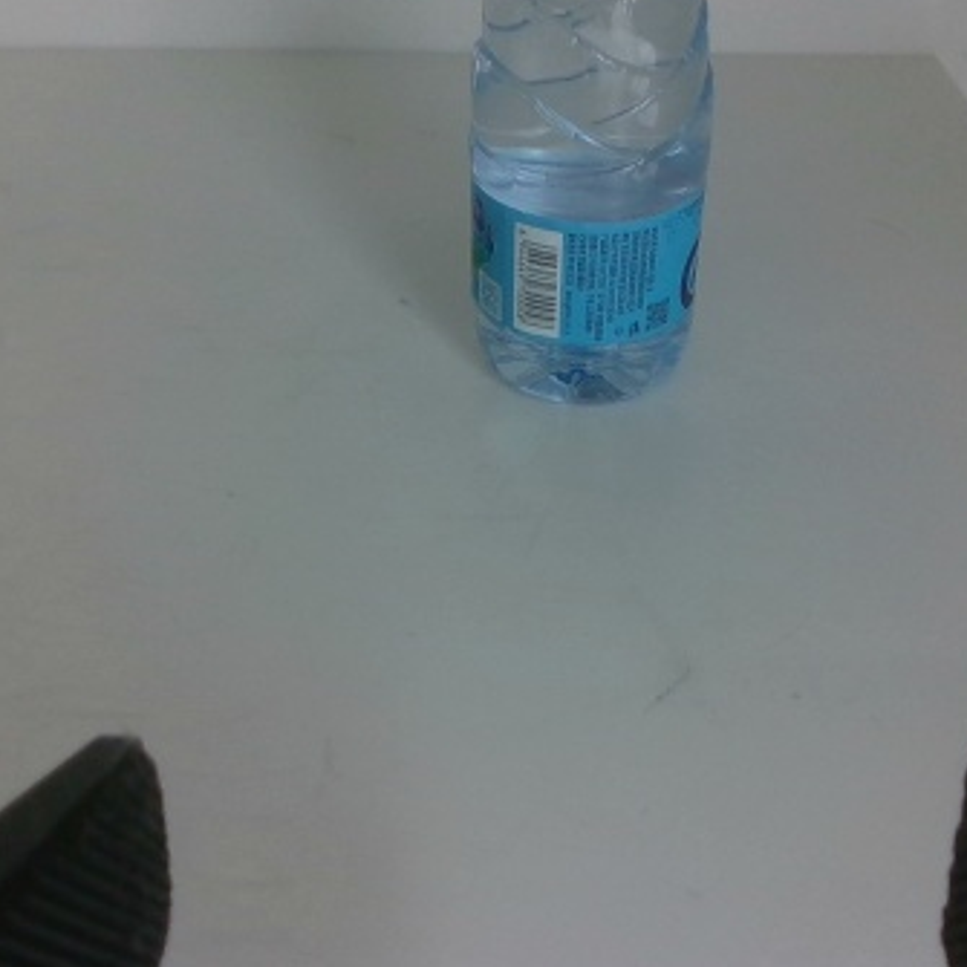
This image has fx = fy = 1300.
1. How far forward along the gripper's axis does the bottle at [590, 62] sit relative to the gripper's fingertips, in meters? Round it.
Roughly 0.23 m.
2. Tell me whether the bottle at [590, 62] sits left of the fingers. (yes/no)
no
